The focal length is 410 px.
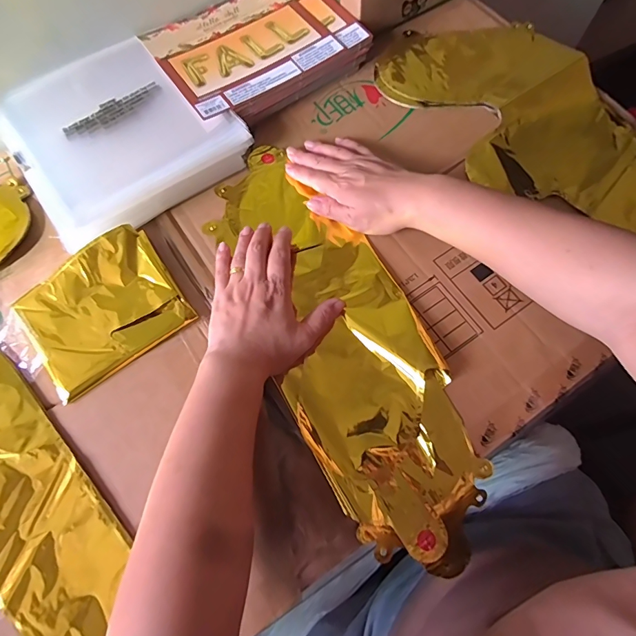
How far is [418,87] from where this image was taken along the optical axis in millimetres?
501

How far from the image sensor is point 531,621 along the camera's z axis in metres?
0.26

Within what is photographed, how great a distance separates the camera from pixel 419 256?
16.80 inches

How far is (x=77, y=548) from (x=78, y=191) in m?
0.34

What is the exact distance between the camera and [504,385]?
384 mm

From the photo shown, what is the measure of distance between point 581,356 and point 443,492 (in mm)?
185

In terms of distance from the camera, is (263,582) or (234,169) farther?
(234,169)

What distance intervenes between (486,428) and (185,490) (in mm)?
259

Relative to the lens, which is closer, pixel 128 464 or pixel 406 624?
pixel 128 464

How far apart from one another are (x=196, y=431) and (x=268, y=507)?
10.8 centimetres

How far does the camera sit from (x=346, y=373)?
1.263ft

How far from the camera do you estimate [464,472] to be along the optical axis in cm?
35.6

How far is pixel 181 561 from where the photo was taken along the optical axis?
237 mm

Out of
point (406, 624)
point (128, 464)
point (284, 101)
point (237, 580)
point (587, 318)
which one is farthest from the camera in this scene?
point (284, 101)

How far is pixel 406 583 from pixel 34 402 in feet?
1.41

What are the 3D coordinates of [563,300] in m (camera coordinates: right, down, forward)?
(0.197, -0.014, 0.331)

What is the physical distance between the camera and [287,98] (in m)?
0.49

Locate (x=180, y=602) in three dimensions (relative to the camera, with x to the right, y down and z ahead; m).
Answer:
(-0.074, 0.154, 0.225)

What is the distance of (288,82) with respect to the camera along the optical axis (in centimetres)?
47.6

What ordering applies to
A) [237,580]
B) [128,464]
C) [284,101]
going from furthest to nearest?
1. [284,101]
2. [128,464]
3. [237,580]

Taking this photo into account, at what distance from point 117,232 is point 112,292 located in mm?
61

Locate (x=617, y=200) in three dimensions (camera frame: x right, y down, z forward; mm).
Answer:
(321, -125, 441)

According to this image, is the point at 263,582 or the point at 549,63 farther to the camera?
the point at 549,63
